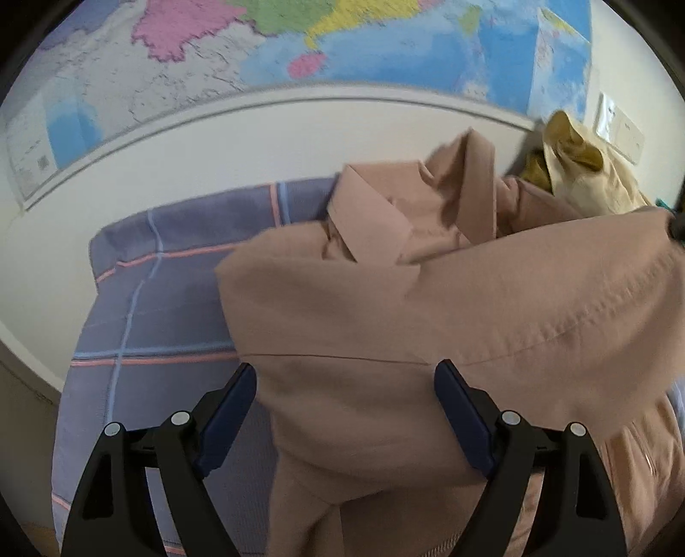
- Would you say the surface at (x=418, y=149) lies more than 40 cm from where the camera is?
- No
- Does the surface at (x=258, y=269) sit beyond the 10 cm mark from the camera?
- Yes
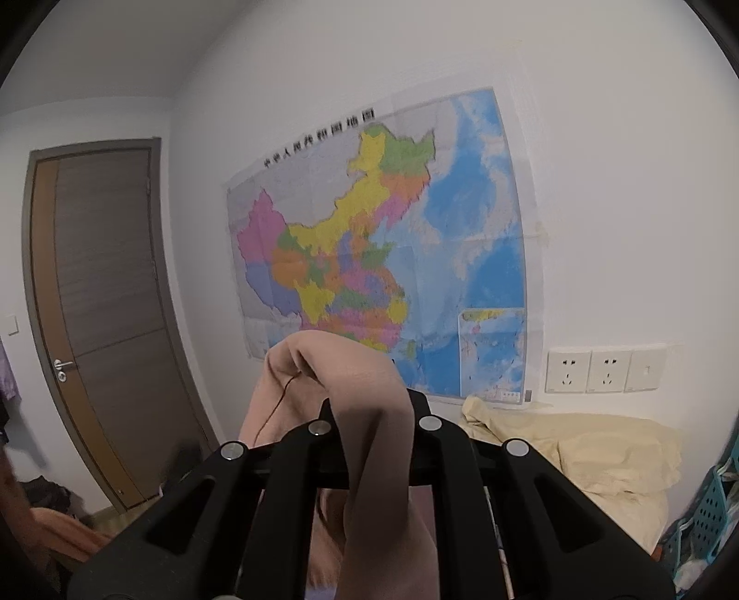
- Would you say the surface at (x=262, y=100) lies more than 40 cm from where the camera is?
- Yes
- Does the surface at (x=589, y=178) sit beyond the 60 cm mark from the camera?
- No
